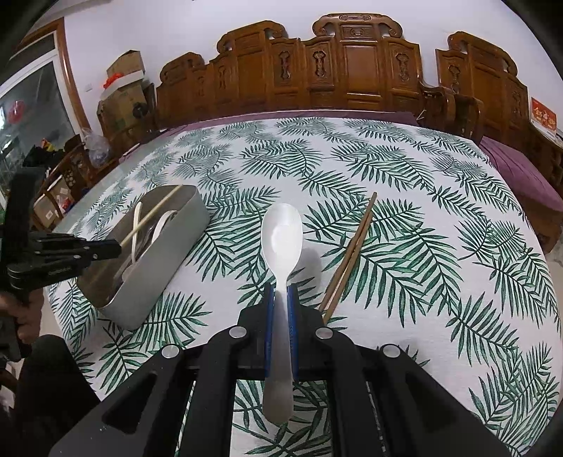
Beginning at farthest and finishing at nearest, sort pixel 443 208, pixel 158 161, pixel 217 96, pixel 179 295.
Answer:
1. pixel 217 96
2. pixel 158 161
3. pixel 443 208
4. pixel 179 295

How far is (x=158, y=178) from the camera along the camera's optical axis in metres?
0.472

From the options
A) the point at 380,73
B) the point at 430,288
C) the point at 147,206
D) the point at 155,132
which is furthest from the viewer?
the point at 155,132

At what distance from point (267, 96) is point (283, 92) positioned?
0.383 ft

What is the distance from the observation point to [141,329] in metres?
0.196

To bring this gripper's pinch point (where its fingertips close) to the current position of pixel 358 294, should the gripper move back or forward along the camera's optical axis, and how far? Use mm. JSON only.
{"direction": "forward", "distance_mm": 62}

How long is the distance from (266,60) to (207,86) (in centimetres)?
52.9

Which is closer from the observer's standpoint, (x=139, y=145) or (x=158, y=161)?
(x=158, y=161)

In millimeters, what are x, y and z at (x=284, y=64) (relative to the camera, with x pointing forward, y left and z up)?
(1029, -28, 1067)

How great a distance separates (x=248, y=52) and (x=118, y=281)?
4.995ft

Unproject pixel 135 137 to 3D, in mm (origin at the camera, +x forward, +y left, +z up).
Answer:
(1459, 1288, 888)

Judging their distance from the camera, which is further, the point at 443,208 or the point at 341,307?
the point at 443,208

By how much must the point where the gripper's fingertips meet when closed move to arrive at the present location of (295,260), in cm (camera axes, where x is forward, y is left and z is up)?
(2.2, -0.9, 2.0)

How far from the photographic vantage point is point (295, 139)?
0.474 meters

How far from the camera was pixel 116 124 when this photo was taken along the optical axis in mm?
1329

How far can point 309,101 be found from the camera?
43.56 inches

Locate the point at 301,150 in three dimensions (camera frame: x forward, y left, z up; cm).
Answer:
(43.2, -4.4, 18.4)

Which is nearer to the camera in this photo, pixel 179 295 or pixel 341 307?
pixel 341 307

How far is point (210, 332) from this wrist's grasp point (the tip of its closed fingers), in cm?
10.6

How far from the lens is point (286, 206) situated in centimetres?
17.7

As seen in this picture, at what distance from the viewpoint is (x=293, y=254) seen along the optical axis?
0.154 m

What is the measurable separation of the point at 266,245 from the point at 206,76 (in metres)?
1.721

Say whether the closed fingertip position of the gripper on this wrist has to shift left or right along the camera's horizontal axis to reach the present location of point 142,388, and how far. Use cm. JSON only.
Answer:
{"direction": "left", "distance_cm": 4.6}

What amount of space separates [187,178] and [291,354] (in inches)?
18.02

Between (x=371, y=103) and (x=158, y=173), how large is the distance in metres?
1.118

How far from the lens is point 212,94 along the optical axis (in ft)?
4.300

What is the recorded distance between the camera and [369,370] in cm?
6.4
